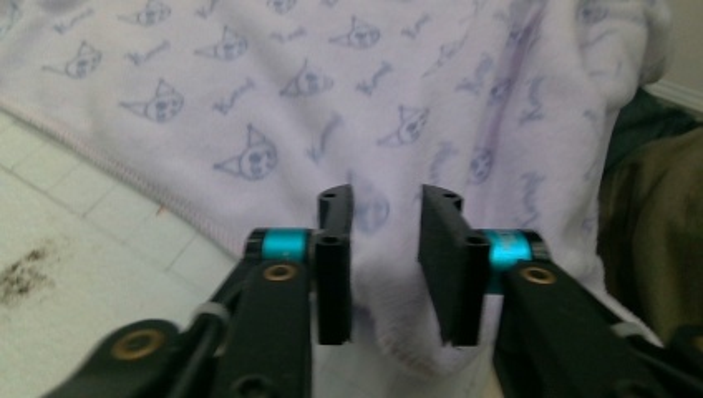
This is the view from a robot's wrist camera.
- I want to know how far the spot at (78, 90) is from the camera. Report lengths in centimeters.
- 18.2 centimeters
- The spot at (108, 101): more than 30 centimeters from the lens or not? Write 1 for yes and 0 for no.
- 0
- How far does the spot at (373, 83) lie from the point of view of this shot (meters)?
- 0.186 meters
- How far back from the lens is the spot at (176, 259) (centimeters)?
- 14.2 centimeters
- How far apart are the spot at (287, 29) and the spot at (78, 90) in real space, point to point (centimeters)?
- 11.3 centimeters
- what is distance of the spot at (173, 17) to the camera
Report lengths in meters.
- 0.206 meters
